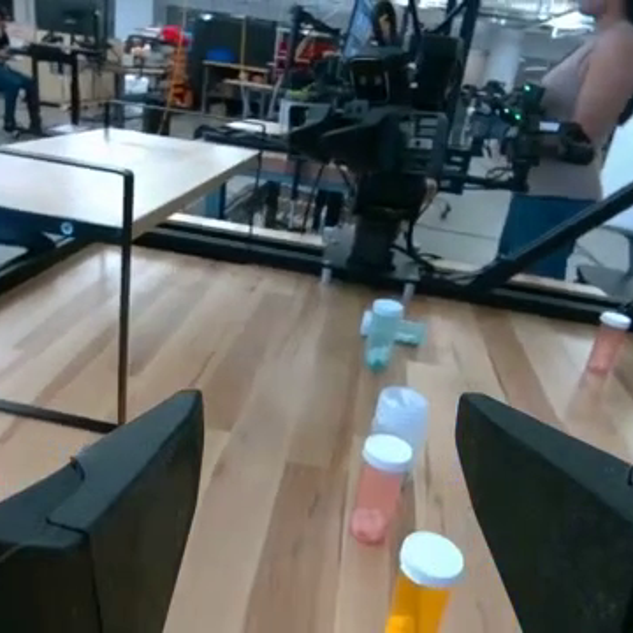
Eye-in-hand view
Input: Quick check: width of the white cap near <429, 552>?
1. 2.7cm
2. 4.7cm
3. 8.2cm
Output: 1. 2.7cm
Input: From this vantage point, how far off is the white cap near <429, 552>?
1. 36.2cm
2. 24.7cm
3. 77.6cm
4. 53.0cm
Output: 2. 24.7cm
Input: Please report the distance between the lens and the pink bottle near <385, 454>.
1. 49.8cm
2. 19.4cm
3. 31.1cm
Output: 3. 31.1cm
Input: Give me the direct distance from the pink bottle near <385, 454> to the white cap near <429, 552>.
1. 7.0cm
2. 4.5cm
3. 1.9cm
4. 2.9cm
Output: 1. 7.0cm
